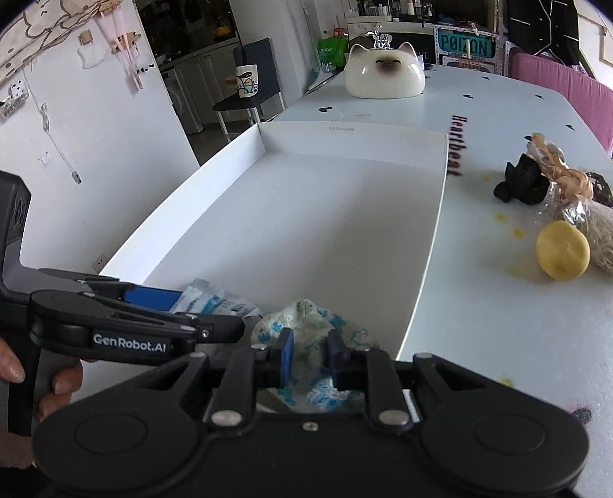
* **pixel [145, 84] depth estimate:** 0.914 m.
* **deeper of pixel [380, 241] and pixel [102, 286]:** Pixel [380, 241].
* **depth to pixel [233, 209]:** 0.325 m.
* **lens-to-pixel [281, 167] distance:** 0.369 m.
* **pixel [425, 382] observed depth:** 0.073 m.
* **depth of pixel [273, 355]:** 0.098 m.
* **straight-line distance pixel [145, 84] to pixel [233, 209]:** 1.146 m.
* **3D distance between pixel [281, 167] and pixel [425, 382]:** 0.348 m.
